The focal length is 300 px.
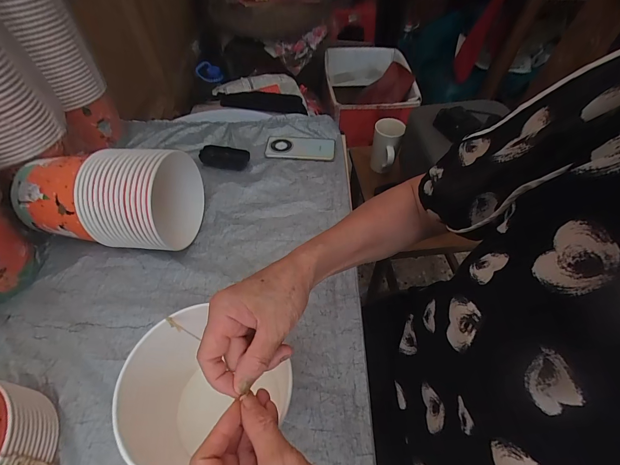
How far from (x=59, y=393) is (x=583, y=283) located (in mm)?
578

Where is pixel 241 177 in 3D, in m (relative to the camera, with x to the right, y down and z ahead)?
(-0.148, -0.120, 0.658)

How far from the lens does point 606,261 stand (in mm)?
193

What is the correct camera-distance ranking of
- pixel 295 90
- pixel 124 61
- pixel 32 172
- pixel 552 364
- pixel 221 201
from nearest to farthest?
pixel 552 364 → pixel 32 172 → pixel 221 201 → pixel 124 61 → pixel 295 90

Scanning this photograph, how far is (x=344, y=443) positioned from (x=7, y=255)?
55.3cm

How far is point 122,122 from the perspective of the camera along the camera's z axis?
71.6 centimetres

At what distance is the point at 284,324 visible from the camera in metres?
0.26

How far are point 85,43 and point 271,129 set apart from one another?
38.9 cm

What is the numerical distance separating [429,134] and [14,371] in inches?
38.29

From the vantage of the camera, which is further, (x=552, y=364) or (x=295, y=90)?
(x=295, y=90)

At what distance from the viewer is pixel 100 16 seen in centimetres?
85.1

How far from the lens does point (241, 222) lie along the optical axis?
591 millimetres

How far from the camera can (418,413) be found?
534mm

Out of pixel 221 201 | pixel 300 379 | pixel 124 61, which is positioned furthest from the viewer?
pixel 124 61

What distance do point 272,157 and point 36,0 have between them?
0.45m

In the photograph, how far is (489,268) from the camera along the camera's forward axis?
0.28 m

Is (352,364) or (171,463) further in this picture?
(352,364)

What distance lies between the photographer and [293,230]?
0.58m

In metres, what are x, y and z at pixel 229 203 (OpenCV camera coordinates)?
(-0.162, -0.058, 0.615)

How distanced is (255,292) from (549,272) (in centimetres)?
22.7

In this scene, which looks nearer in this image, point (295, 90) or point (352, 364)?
point (352, 364)

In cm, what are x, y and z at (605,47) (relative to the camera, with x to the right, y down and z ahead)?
(61.4, -38.5, 63.3)

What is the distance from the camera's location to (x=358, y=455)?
14.42 inches
